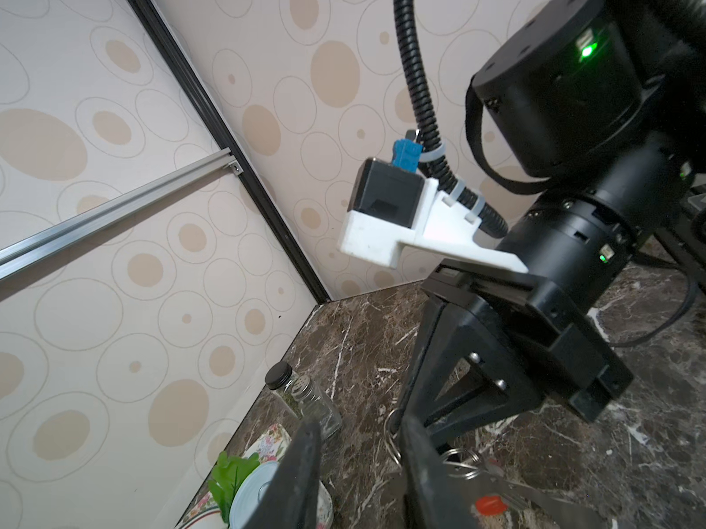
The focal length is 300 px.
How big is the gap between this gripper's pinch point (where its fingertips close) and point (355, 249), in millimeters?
74

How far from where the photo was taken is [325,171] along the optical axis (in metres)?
0.696

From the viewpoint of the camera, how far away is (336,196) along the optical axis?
722mm

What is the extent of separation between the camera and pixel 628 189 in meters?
0.146

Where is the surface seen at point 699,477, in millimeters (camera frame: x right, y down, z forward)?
(277, 159, 231)

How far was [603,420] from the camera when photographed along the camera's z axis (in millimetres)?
292

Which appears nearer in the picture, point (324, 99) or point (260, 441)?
point (260, 441)

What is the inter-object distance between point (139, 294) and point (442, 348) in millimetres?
571

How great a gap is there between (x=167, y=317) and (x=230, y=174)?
35.7 cm

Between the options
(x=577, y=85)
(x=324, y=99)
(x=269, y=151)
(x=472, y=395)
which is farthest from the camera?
(x=269, y=151)

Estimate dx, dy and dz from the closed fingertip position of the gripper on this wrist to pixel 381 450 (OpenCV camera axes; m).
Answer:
(0.037, 0.178, 0.295)

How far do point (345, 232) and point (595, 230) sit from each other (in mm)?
125

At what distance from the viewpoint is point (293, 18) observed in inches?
21.87

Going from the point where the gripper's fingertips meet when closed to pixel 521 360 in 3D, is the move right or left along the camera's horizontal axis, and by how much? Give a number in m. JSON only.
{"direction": "right", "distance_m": 0.085}

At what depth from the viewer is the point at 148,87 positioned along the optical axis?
62.3cm

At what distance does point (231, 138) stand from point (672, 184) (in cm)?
78.1

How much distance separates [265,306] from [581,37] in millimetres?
725

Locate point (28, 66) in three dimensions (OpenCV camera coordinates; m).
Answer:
(-0.509, -0.292, 0.474)

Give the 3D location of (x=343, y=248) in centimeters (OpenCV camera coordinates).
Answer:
(-0.4, -0.7, 14.1)

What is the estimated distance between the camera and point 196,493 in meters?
0.530

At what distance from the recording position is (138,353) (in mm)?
513

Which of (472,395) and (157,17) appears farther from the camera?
(157,17)

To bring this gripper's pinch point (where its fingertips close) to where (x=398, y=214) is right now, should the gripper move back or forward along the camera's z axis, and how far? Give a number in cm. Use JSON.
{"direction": "forward", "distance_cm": 4.7}

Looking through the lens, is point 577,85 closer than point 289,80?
Yes

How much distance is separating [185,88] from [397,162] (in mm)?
749

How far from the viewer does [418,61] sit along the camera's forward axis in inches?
5.44

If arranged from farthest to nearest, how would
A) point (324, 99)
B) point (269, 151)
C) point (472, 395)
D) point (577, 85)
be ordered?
point (269, 151) → point (324, 99) → point (472, 395) → point (577, 85)
